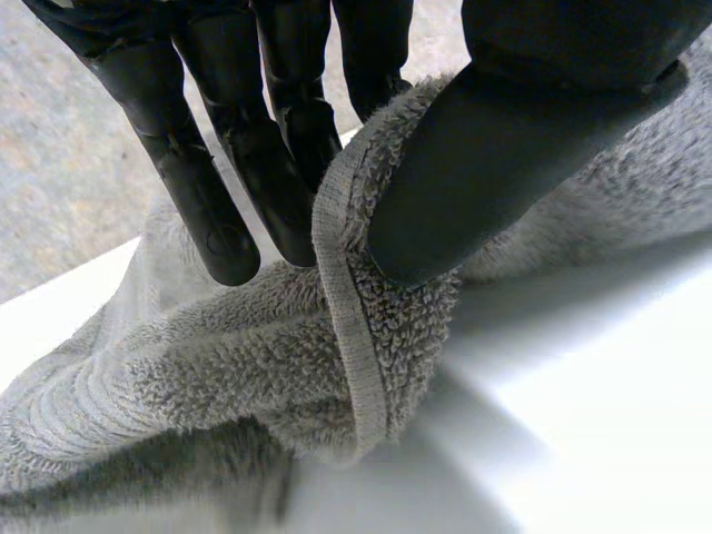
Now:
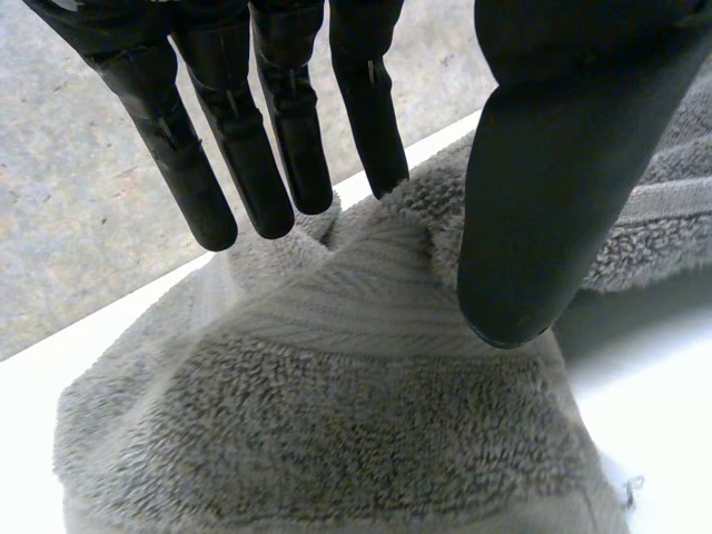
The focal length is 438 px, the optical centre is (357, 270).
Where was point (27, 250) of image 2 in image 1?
[49, 183]
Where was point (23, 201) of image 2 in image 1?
[44, 134]
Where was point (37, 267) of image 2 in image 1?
[59, 201]
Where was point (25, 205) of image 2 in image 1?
[45, 137]
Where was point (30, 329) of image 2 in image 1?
[54, 261]
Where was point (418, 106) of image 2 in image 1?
[445, 49]
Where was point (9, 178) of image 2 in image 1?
[29, 108]
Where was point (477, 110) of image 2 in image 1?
hidden
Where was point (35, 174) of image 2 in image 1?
[54, 104]
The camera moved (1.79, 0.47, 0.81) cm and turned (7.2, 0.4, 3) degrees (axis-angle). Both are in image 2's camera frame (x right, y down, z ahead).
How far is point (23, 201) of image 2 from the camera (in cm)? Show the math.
Match in image 1: (44, 134)
Lens distortion: small
Without the rotation = (44, 134) rotated by (-7.2, -0.4, -3) degrees = (43, 208)
Disparity in x = 43 - 23 = 20 px
Pixels from centre = 43 - 357 = -314 px
Depth = (focal length * move right - pixels from centre * move ahead) / disparity = (438 * 1.79 - (-314) * 0.81) / 20 = (784.02 - (-254.34)) / 20 = 1038.36 / 20 = 51.9 cm
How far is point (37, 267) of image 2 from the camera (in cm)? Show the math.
Match in image 1: (59, 201)
Lens distortion: small
Without the rotation = (59, 201) rotated by (-7.2, -0.4, -3) degrees = (56, 272)
Disparity in x = 56 - 37 = 19 px
Pixels from centre = 56 - 357 = -301 px
Depth = (focal length * move right - pixels from centre * move ahead) / disparity = (438 * 1.79 - (-301) * 0.81) / 19 = (784.02 - (-243.81)) / 19 = 1027.83 / 19 = 54.1 cm
